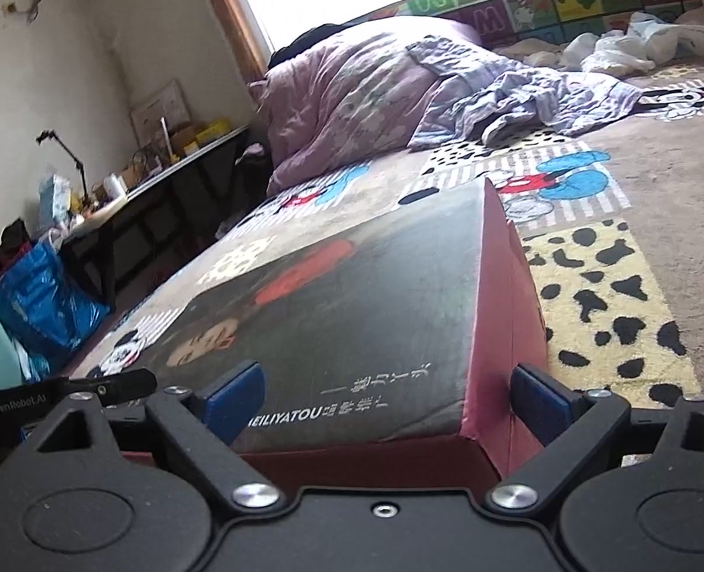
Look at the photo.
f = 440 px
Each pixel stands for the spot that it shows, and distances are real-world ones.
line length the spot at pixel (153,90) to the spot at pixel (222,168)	0.59 m
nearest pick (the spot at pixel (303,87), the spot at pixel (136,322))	The spot at pixel (136,322)
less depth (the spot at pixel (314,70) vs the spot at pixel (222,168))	The spot at pixel (314,70)
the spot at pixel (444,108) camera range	0.99 m
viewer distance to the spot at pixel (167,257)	2.09 m
